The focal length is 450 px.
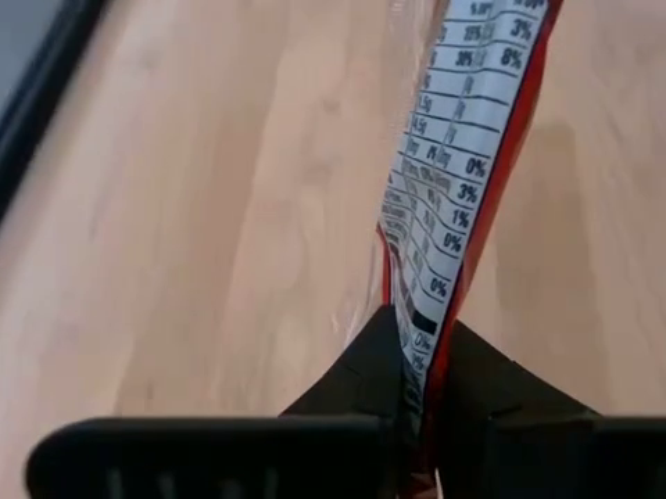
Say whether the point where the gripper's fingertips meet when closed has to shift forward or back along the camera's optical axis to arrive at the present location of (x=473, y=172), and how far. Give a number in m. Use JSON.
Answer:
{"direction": "back", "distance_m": 0.039}

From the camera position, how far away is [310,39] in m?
0.32

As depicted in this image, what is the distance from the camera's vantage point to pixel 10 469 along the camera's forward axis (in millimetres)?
220

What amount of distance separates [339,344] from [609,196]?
0.16 meters

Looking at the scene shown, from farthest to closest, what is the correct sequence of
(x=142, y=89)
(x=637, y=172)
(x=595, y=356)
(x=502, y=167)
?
(x=142, y=89)
(x=637, y=172)
(x=595, y=356)
(x=502, y=167)

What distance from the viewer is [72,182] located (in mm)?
298

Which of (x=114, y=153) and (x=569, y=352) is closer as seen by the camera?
(x=569, y=352)

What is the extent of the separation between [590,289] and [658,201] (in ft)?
0.21

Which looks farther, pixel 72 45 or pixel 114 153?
pixel 72 45

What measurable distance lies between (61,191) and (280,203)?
0.14m

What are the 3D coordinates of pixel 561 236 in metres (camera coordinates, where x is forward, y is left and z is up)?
(0.219, -0.116, 0.007)

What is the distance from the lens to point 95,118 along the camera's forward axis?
1.057ft

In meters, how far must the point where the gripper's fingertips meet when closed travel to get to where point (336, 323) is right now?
0.12

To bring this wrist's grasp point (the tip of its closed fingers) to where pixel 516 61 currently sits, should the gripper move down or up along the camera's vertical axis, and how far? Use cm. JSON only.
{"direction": "up", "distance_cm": 4.8}

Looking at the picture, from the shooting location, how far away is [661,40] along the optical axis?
0.26 m

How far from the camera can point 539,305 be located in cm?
20.6

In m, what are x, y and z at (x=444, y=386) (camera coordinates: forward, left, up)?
(0.074, -0.019, -0.023)

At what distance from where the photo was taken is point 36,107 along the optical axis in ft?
1.06

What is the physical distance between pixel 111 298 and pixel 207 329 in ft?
0.20

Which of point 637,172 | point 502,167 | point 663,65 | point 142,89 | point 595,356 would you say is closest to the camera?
point 502,167

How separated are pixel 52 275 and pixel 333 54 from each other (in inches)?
8.75

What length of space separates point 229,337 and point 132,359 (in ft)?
0.17

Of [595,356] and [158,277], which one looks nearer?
[595,356]

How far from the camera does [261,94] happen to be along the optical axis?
0.997 ft

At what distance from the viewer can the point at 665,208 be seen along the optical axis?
0.703 ft

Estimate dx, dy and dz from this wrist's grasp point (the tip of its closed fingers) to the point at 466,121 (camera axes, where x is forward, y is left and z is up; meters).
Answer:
(-0.037, -0.002, 0.041)

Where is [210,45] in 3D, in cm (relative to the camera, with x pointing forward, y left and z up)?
(33.7, 8.9, 15.0)
